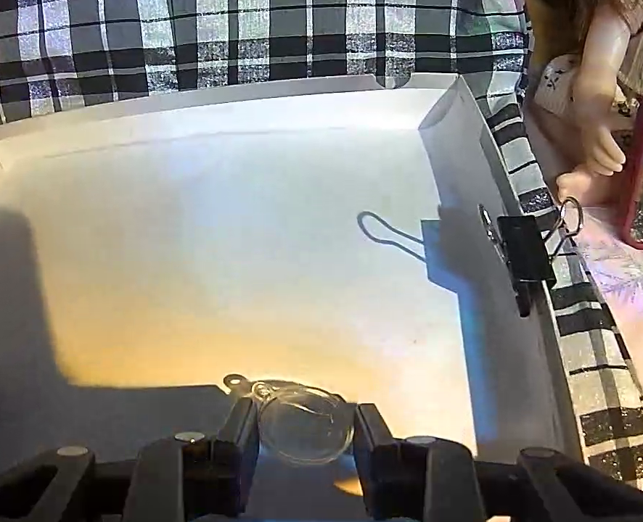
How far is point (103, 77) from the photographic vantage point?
0.292m

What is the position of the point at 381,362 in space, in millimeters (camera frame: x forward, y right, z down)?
(194, 22, 37)

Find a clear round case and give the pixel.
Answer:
(308,429)

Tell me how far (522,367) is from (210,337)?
11.7 cm

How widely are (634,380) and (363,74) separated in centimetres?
21.3

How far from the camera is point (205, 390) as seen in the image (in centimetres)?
19.0

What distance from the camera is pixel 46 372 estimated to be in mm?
200

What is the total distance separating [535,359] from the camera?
0.170 m

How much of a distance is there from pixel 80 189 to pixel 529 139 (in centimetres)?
25.4

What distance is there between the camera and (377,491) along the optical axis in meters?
0.092

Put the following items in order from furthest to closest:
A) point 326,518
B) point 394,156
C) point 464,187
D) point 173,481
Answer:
point 394,156 > point 464,187 > point 326,518 > point 173,481

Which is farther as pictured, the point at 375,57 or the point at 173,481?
the point at 375,57

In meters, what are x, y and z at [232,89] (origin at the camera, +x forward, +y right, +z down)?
(0.291, -0.049, -0.097)

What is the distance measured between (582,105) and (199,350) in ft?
0.710

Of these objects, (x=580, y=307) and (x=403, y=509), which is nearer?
(x=403, y=509)

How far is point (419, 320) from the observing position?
20.5cm

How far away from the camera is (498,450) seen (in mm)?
164

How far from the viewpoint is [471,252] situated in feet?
0.732
